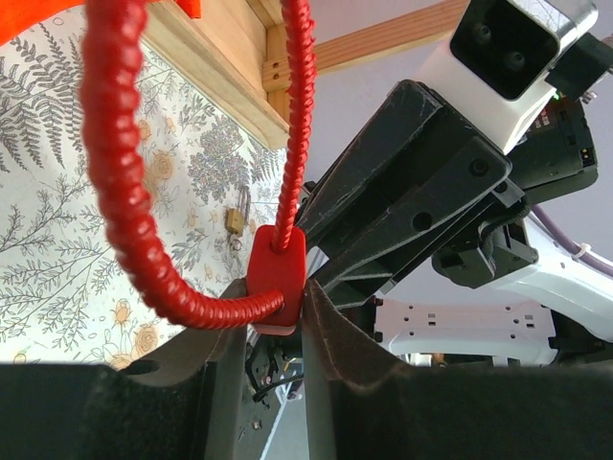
the spot at x=404, y=327 depth from viewpoint = 0.505 m
the spot at x=404, y=327 / the spot at x=540, y=191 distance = 0.278 m
d(the spot at x=581, y=209, the spot at x=359, y=379) = 0.767 m
the spot at x=415, y=380 camera distance = 0.040 m
camera distance difference the spot at x=76, y=164 vs the spot at x=122, y=391 = 0.271 m
the spot at x=581, y=209 vs the spot at x=359, y=379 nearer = the spot at x=359, y=379
the spot at x=540, y=191 observed depth = 0.268 m
